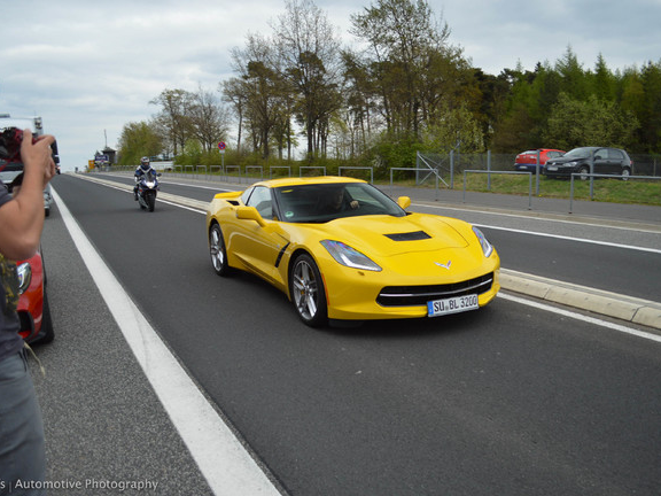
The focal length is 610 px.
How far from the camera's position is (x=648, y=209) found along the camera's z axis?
15.6 meters

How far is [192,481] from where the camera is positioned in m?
2.93

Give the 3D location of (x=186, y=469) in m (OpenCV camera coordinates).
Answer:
(-0.71, 1.10, 3.05)

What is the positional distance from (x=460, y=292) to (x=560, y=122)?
49324mm

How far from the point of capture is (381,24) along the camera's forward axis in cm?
3757

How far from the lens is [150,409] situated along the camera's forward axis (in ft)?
12.4

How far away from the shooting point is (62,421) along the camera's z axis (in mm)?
3667

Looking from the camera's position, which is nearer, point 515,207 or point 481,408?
point 481,408

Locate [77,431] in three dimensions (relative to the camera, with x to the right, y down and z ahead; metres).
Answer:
(-1.45, 1.05, 3.53)

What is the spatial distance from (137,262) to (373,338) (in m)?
5.32

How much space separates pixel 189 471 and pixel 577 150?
984 inches

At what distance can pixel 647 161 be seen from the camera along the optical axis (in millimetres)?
22447

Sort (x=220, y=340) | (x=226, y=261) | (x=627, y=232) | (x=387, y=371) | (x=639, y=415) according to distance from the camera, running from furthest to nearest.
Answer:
(x=627, y=232), (x=226, y=261), (x=220, y=340), (x=387, y=371), (x=639, y=415)

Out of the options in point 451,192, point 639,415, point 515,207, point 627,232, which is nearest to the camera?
point 639,415

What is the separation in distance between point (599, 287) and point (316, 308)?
3.45 m

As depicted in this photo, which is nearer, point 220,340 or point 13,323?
point 13,323

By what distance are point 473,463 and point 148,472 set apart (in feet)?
5.27

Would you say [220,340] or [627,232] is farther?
[627,232]

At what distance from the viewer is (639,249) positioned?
9.74 meters

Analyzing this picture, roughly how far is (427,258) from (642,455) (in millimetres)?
2502

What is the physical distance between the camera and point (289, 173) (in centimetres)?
3715

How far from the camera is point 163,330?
5.56 m

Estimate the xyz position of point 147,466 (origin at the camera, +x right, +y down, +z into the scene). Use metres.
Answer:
(-0.92, 1.10, 3.08)
